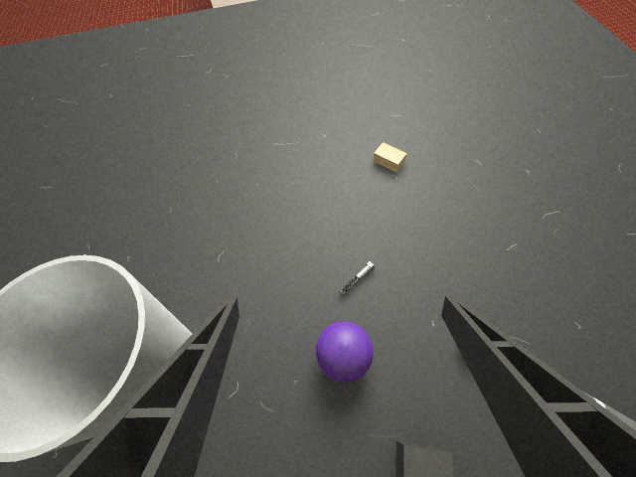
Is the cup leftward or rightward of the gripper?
left
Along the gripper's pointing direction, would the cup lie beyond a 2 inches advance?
yep
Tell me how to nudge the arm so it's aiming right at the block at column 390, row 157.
2.7 inches to the right, 0.4 inches up
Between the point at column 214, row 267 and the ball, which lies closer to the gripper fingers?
the ball
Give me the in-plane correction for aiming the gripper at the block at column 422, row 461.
2.1 inches to the right, 5.1 inches down
